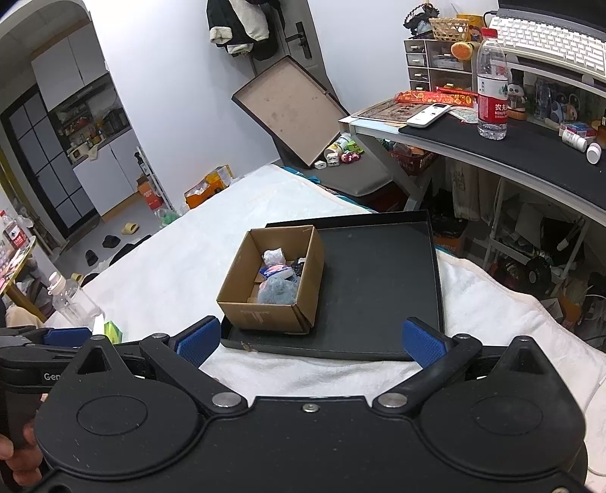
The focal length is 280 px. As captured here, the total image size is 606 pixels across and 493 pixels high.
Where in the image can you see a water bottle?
(491, 87)

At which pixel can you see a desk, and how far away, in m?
(511,148), 0.381 m

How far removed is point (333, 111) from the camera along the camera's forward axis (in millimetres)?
1085

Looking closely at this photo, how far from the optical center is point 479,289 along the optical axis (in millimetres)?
441

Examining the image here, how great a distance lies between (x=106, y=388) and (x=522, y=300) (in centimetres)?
55.6

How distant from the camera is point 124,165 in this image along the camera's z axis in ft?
7.459

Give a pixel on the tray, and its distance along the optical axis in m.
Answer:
(379, 288), 0.518 m

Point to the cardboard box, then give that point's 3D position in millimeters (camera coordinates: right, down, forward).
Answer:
(273, 303), at (-57, 83, 433)

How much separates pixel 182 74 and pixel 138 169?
4.576 ft

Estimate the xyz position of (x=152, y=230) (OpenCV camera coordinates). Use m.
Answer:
(-1.165, -0.149, 1.862)

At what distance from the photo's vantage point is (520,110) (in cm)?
45.8

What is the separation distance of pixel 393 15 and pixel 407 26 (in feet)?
0.646

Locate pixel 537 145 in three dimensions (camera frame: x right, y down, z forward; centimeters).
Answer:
(42.7, -19.7, 37.5)

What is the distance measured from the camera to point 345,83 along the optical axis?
3.574 ft

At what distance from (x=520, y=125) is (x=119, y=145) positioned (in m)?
2.974

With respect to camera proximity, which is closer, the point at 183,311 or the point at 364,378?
the point at 364,378

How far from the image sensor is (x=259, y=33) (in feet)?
3.707

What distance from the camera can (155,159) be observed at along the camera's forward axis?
1524 millimetres

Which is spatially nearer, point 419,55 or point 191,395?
point 191,395

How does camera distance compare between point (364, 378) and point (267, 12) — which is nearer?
point (364, 378)

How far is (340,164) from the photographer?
1.009 meters
